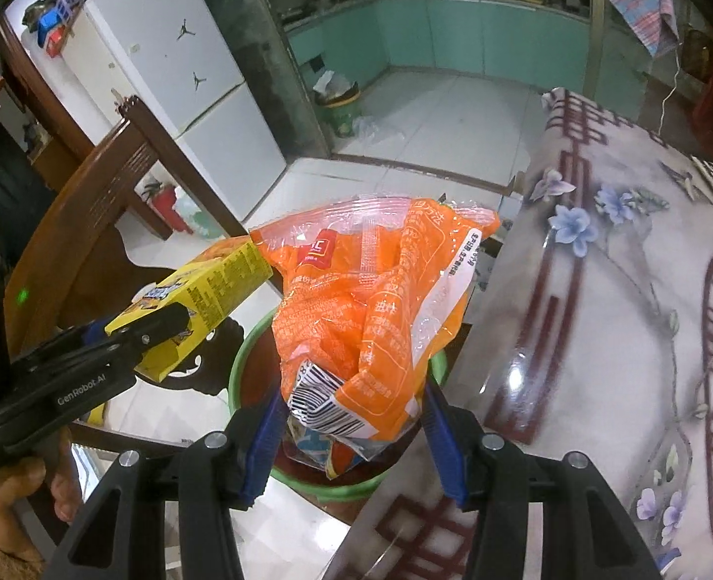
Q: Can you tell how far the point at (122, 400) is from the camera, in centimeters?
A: About 115.2 cm
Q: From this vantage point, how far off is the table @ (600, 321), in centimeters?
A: About 19.9 cm
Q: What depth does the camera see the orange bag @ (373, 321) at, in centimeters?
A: About 9.3 cm
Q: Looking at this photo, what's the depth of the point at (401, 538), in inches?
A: About 6.3 in
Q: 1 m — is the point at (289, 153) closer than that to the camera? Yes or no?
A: No
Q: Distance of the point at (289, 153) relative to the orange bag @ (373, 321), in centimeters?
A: About 184.9 cm
